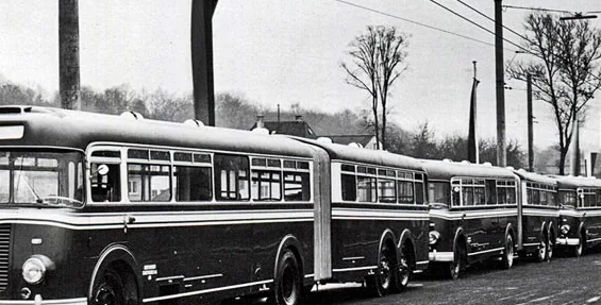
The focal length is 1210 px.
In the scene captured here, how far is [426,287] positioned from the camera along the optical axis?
26.1 m

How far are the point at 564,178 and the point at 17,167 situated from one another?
33021mm

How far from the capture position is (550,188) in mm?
40375

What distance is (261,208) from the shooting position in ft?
61.0

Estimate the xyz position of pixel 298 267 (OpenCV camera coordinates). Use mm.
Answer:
(-36, 1909, 20049)

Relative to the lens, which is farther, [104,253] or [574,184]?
[574,184]

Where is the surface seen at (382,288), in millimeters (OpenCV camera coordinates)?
(1607, 2672, 23704)

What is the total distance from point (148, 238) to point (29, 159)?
2072 mm

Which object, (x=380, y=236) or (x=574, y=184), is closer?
(x=380, y=236)

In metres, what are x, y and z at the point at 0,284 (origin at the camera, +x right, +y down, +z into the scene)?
(-3.31, 1.46, 13.26)

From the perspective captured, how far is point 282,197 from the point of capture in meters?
19.4

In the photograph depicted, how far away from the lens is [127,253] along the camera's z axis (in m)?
14.6

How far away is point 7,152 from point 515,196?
77.6 ft

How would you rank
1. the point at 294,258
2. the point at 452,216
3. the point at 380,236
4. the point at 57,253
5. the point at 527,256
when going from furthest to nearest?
the point at 527,256, the point at 452,216, the point at 380,236, the point at 294,258, the point at 57,253

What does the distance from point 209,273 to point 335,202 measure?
508 centimetres

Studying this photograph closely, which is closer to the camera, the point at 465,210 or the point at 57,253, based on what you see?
the point at 57,253

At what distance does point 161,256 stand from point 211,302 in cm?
173

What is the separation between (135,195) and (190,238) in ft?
5.11

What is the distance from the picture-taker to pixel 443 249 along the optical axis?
93.7 feet

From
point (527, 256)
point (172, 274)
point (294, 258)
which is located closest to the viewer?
point (172, 274)

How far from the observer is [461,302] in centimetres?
2104

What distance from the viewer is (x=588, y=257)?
136 ft

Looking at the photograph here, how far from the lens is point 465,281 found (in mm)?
28151
